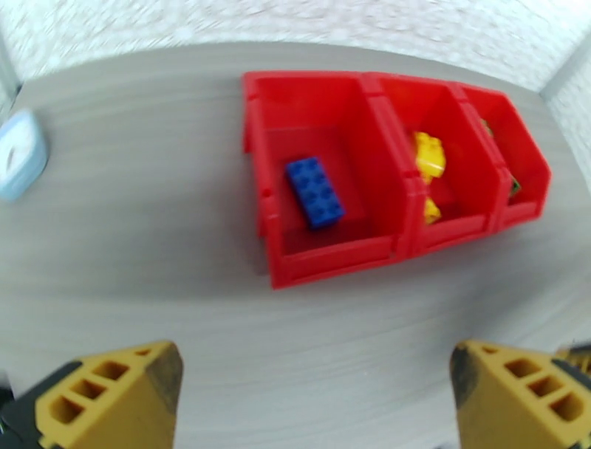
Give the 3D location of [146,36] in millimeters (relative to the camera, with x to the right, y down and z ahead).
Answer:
(-243, -268, 350)

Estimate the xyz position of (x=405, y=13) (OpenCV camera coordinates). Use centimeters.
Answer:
(15.6, -32.5, 39.6)

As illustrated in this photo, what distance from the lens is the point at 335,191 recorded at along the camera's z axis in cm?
30.8

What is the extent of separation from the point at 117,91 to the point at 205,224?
22.9 cm

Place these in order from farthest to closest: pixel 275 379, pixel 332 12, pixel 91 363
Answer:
pixel 332 12 → pixel 275 379 → pixel 91 363

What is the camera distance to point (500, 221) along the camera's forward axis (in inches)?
11.34

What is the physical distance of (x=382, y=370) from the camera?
245 mm

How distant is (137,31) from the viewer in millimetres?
335

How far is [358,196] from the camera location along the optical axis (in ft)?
1.02

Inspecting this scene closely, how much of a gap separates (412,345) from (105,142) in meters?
0.38

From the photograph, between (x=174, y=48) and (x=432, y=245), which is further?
(x=174, y=48)

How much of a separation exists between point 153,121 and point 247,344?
25.4 cm

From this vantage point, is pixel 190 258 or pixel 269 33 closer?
pixel 190 258

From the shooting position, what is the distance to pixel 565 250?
0.36 metres

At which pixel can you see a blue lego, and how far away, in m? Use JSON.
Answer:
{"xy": [315, 192], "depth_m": 0.281}

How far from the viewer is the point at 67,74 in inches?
12.05

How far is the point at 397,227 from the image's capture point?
25.4cm

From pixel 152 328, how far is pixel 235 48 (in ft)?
1.20
